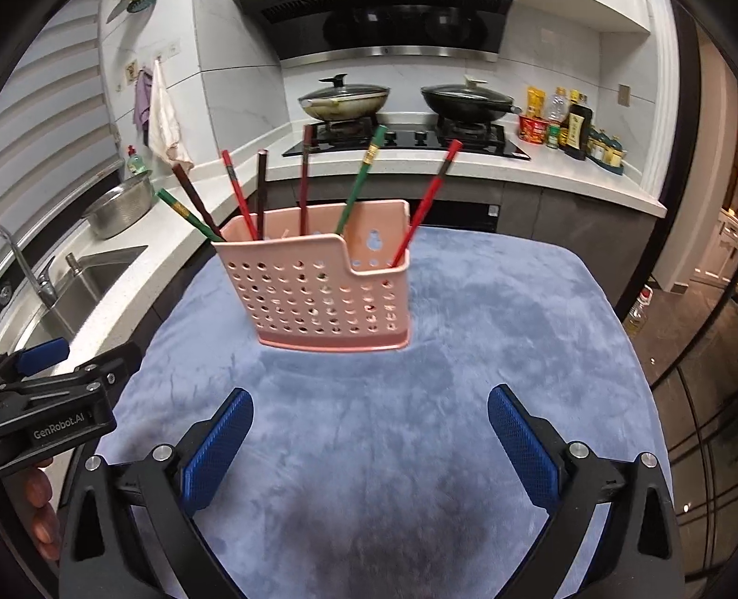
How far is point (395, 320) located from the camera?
11.48 inches

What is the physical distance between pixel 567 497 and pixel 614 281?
1178 millimetres

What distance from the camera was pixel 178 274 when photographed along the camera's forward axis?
471 millimetres

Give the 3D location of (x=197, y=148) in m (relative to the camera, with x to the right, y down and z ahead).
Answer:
(-0.532, -0.473, 0.697)

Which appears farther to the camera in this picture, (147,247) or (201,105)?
(201,105)

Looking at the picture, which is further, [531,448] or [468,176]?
[468,176]

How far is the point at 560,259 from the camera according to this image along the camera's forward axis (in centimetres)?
42.0

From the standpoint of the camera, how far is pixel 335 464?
0.224 metres

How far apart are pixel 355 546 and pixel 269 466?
107 mm

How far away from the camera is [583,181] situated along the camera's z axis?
0.605 m

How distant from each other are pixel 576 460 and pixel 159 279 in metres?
0.568

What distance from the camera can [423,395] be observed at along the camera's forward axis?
0.874ft

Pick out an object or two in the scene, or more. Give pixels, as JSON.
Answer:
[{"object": "chopsticks", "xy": [304, 182]}]

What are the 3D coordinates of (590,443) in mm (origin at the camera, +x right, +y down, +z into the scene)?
(214, 138, 194)

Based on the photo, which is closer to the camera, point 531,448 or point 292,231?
point 531,448

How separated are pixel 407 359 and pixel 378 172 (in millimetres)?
575

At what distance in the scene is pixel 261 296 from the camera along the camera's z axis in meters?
0.282

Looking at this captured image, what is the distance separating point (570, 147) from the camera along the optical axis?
2.593ft
